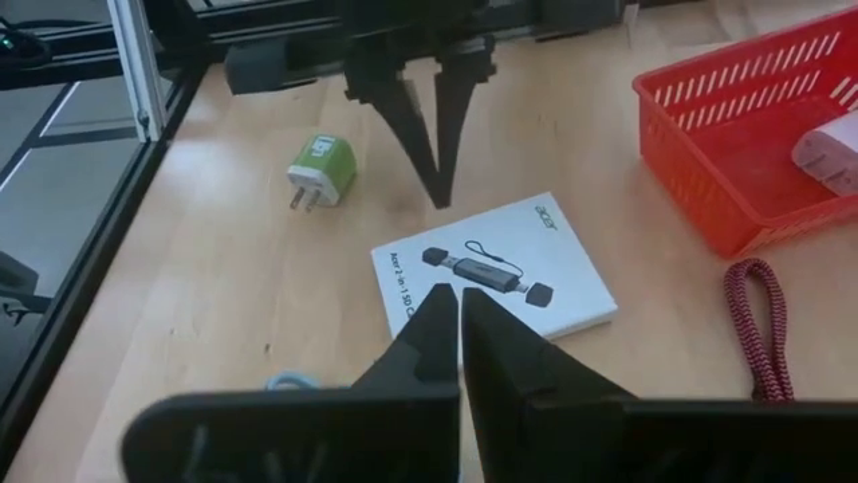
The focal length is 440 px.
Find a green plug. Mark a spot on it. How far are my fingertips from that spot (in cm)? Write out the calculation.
Where the fingertips would meet: pixel (471, 315), depth ~ 10.9 cm
Green plug: pixel (323, 169), depth ~ 29.2 cm
Forward = object depth - fingertip depth = 29.2 - 10.9 = 18.3 cm
Right of the fingertips ~ -8.0 cm
Down from the fingertips ~ -6.5 cm
Straight-line distance = sqrt(forward**2 + right**2 + down**2) = sqrt(18.3**2 + (-8.0)**2 + (-6.5)**2) = 21.0 cm
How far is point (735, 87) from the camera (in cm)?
26.1
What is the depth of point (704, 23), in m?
0.350
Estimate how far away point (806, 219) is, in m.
0.207
